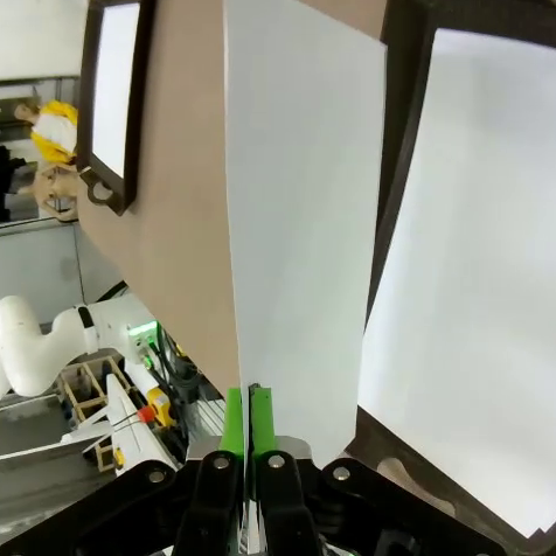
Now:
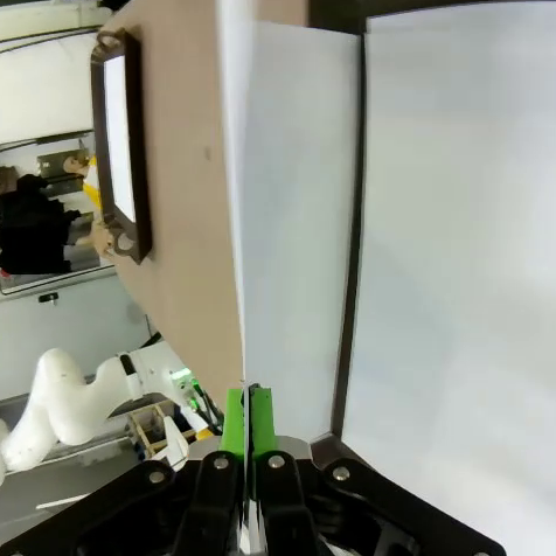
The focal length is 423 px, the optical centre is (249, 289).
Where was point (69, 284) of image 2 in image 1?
[7, 233]
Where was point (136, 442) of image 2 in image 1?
[63, 400]
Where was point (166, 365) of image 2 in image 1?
[124, 320]
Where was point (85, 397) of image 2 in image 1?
[42, 347]
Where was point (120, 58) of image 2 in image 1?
[132, 6]
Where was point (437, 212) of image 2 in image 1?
[471, 200]
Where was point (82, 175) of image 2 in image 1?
[31, 123]
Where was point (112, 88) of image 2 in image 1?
[111, 36]
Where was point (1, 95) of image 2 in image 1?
out of view
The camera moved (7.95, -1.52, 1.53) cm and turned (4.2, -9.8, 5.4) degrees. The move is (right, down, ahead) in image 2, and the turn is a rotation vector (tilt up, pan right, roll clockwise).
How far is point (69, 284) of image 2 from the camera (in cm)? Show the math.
Match in image 1: (7, 233)
Lens distortion: too large to triangulate
Estimated depth ≈ 443.8 cm
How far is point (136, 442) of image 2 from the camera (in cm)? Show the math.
Match in image 1: (63, 400)
Lens distortion: too large to triangulate
Estimated depth ≈ 378.4 cm
